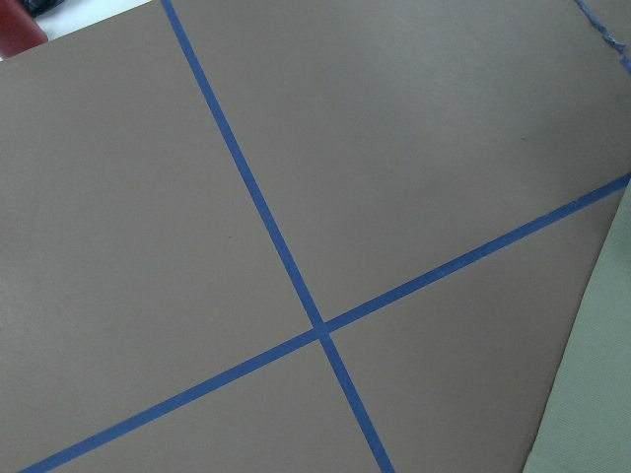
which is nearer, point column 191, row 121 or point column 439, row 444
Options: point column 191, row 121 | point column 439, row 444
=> point column 439, row 444
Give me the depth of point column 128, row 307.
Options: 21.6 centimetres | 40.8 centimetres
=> 40.8 centimetres
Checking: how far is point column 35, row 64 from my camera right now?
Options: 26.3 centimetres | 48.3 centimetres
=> 48.3 centimetres
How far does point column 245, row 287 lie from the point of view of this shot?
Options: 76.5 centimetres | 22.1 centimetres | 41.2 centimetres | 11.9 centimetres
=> 41.2 centimetres
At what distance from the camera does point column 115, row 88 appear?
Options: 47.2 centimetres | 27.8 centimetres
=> 47.2 centimetres
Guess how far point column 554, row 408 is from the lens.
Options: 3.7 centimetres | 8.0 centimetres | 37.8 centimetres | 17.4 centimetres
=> 37.8 centimetres
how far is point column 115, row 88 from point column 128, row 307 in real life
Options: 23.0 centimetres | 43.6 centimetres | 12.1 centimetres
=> 23.0 centimetres
